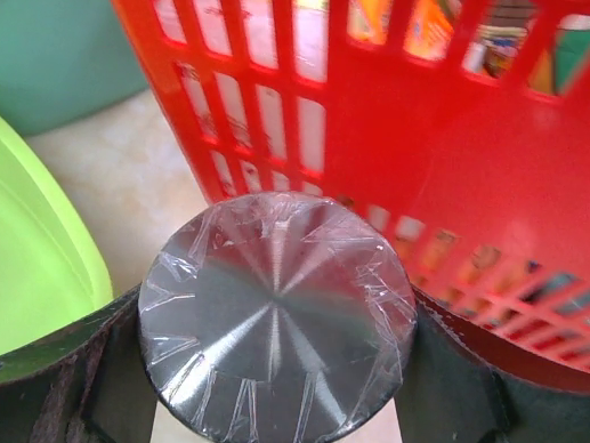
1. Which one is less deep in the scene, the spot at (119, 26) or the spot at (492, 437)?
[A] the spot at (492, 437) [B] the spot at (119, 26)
[A] the spot at (492, 437)
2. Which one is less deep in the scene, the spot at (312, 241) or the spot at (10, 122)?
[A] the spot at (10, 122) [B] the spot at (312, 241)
[B] the spot at (312, 241)
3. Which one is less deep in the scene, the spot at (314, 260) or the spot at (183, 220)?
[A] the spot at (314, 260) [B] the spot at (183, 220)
[A] the spot at (314, 260)
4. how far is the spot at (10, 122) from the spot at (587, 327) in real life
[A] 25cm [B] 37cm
[B] 37cm
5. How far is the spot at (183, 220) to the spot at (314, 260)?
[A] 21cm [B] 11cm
[A] 21cm
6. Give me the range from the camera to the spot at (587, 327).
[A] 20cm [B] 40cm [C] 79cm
[A] 20cm
